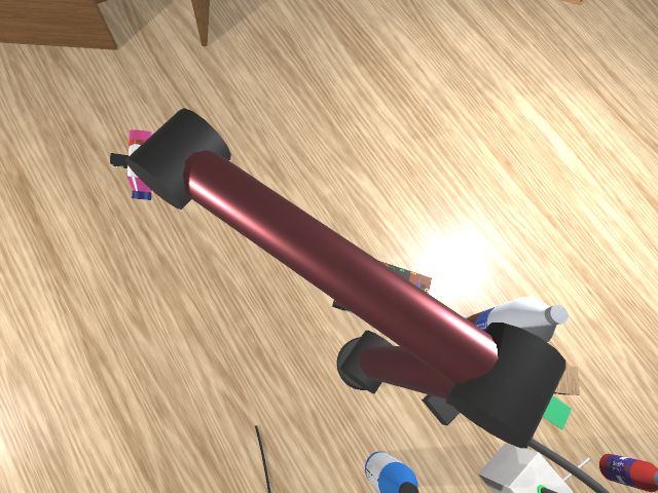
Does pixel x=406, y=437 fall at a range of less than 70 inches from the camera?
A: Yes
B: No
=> A
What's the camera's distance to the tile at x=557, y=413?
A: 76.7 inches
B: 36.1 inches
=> B
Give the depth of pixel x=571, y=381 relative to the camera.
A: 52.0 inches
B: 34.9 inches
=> B
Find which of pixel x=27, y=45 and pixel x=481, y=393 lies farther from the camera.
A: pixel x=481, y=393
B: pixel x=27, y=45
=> B
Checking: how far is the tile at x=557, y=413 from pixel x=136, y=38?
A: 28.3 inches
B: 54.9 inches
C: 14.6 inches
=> B
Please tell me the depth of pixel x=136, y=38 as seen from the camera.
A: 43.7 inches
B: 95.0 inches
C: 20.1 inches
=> A
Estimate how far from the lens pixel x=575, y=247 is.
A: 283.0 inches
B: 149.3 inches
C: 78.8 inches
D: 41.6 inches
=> D
